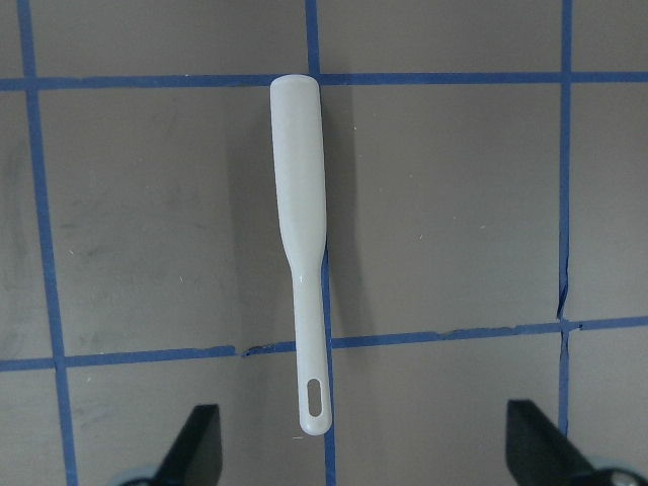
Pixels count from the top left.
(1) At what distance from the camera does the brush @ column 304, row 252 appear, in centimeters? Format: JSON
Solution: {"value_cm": 37.1}
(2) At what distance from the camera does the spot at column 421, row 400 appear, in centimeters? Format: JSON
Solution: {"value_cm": 45.6}
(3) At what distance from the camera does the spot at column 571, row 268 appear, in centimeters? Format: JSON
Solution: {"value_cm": 45.7}
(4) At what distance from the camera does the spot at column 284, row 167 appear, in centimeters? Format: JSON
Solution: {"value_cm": 36.6}
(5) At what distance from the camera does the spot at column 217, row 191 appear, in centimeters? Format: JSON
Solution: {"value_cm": 41.4}
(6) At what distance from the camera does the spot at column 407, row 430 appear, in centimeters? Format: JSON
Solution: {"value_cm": 45.7}
